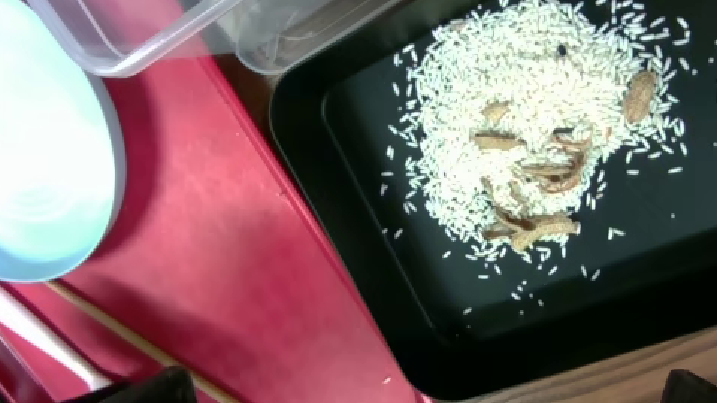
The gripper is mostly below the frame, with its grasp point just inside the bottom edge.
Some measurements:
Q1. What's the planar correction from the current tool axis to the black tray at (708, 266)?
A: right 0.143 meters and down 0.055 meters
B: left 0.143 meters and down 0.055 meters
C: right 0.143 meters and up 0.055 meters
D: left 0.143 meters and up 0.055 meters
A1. A

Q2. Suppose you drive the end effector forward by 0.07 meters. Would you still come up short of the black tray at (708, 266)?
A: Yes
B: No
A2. A

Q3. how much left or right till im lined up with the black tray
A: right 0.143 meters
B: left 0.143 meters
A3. A

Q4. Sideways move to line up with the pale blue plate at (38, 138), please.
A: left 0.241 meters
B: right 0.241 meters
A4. A

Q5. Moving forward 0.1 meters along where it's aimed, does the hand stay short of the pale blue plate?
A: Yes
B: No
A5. A

